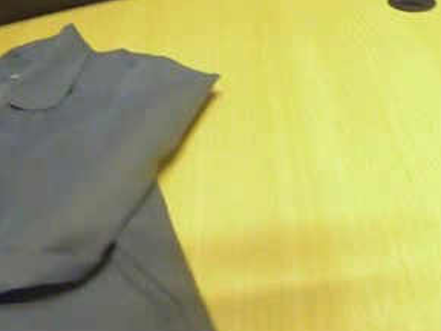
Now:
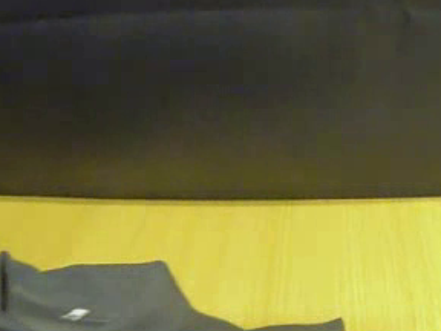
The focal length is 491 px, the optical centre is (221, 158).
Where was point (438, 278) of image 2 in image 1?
[277, 13]
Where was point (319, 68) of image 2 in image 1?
out of view
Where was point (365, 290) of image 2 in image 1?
[221, 26]
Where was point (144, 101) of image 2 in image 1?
out of view
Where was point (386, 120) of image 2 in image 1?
out of view
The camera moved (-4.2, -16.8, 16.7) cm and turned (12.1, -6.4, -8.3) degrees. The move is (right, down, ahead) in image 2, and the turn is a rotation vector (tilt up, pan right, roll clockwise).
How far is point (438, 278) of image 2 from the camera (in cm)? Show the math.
In image 1: (277, 13)
Lens distortion: too large to triangulate
Depth ≈ 37.1 cm
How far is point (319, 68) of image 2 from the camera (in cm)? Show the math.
In image 1: out of view, so can't triangulate
Depth ≈ 36.1 cm
